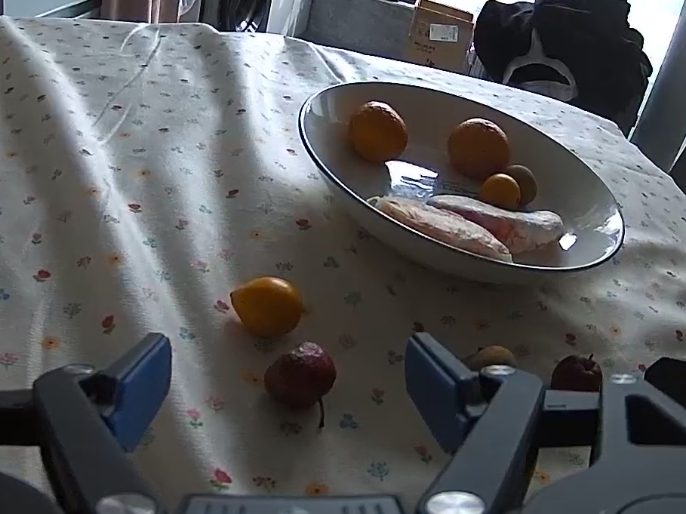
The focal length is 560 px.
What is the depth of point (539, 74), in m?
1.22
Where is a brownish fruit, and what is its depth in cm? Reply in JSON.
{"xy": [299, 375], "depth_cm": 19.4}
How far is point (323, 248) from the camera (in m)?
0.28
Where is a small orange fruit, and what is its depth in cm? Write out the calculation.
Pixel: (374, 127)
Edges: (355, 111), (399, 155)
Span in the image = √((399 - 355)² + (155 - 111)²) = 62 px
Actual span ≈ 4.0 cm
Depth = focal length × actual span / span in the image = 560 × 4.0 / 62 = 36.1 cm
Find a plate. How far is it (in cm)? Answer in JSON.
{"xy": [571, 188], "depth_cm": 34.8}
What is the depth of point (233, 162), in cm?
33.7
